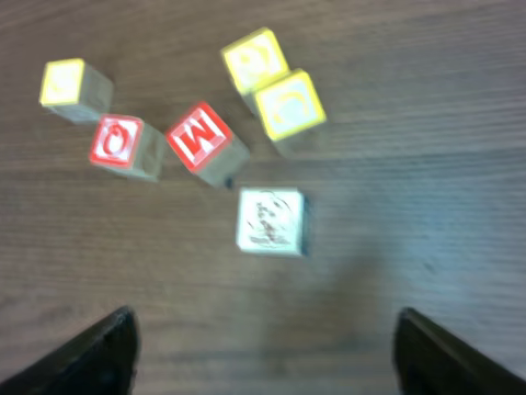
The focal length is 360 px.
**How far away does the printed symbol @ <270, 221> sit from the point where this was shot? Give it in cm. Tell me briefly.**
The printed symbol @ <270, 221> sits 17.0 centimetres from the camera.

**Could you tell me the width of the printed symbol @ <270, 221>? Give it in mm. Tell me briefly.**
From the image, the width of the printed symbol @ <270, 221> is estimated at 21 millimetres.

